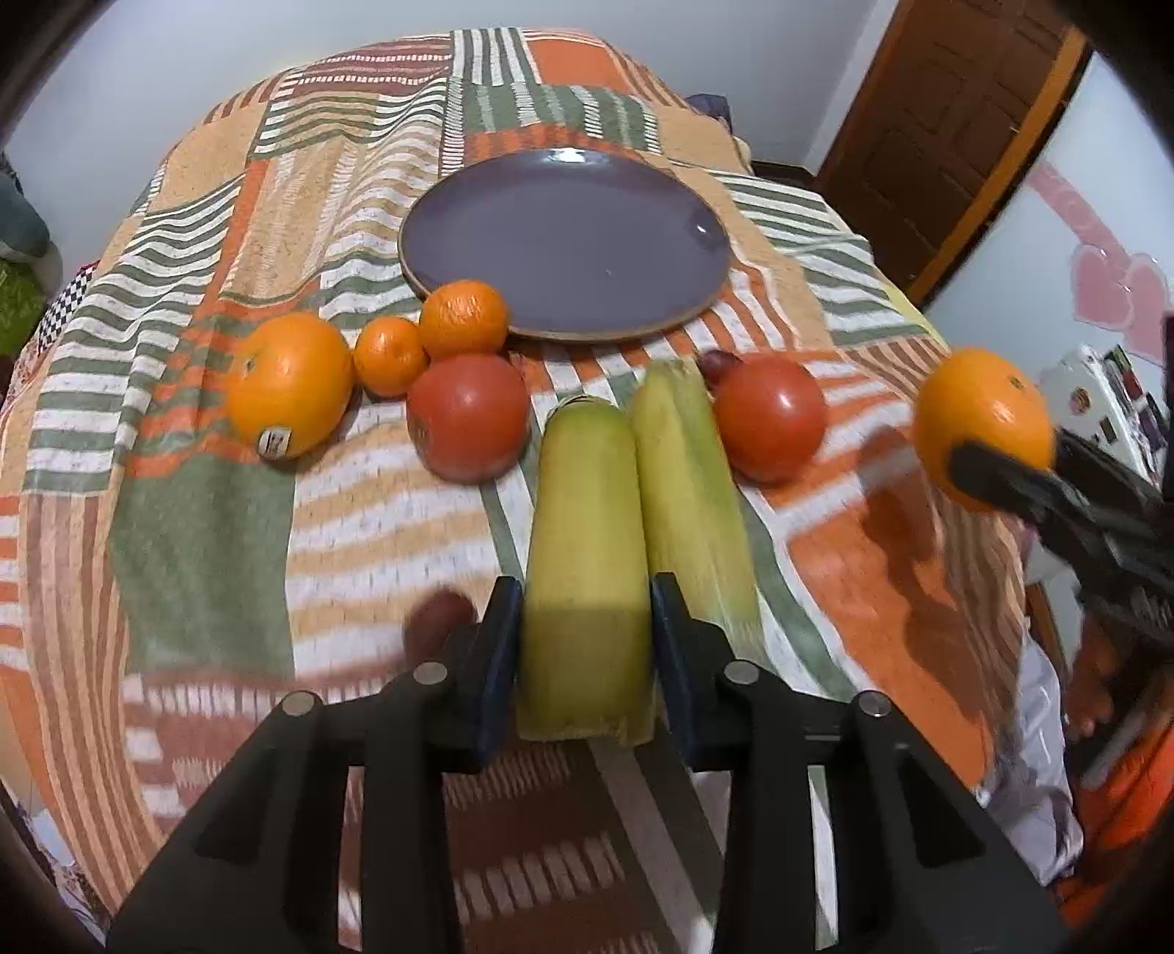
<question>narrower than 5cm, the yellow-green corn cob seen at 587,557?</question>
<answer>yes</answer>
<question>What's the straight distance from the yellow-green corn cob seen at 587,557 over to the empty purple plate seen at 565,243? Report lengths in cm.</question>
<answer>20.2cm</answer>
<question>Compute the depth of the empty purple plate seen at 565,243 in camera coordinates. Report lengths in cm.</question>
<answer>23.9cm</answer>
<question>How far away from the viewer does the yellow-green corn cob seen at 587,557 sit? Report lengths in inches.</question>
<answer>4.3in</answer>
